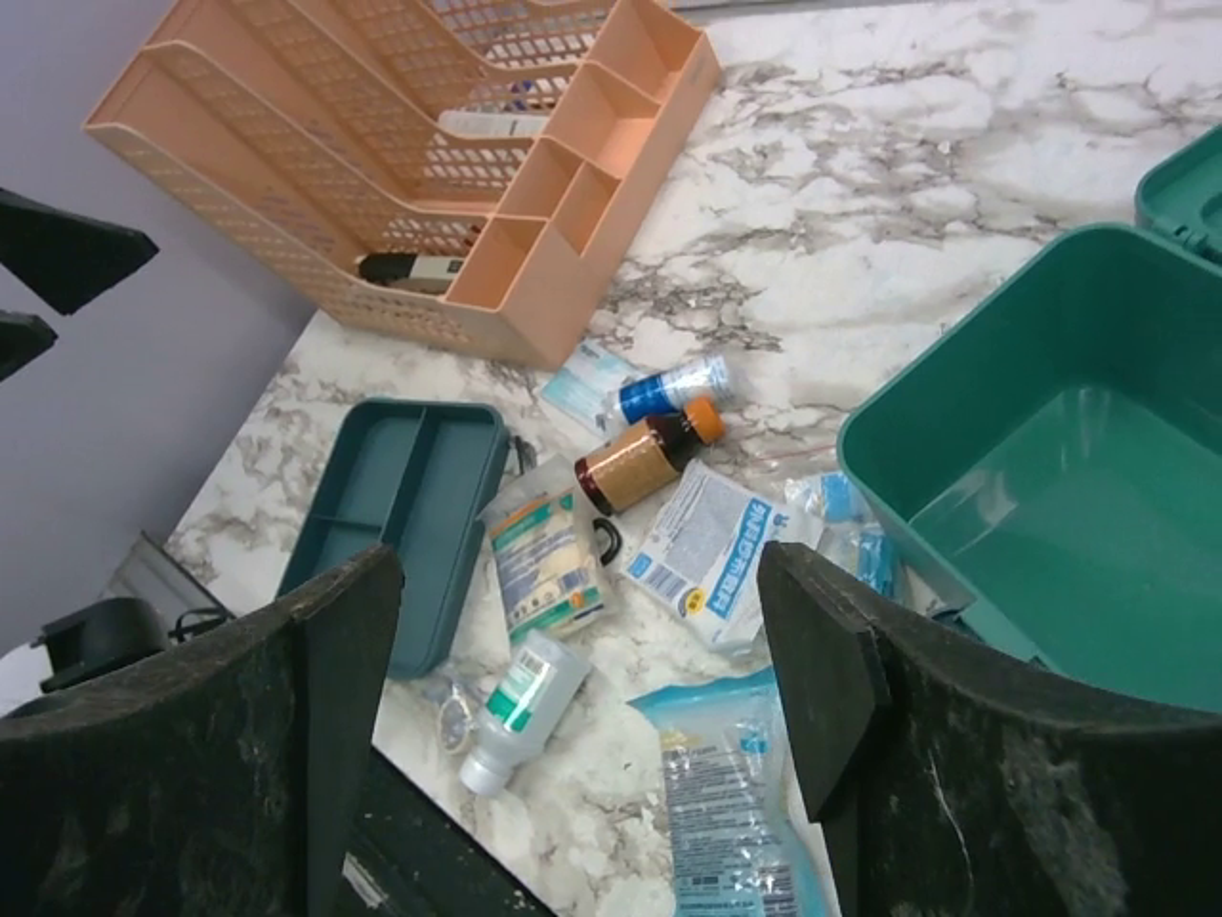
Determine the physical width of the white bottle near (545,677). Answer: 4 cm
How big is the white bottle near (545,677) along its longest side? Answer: 10 cm or so.
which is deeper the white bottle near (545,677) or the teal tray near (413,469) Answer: It's the teal tray.
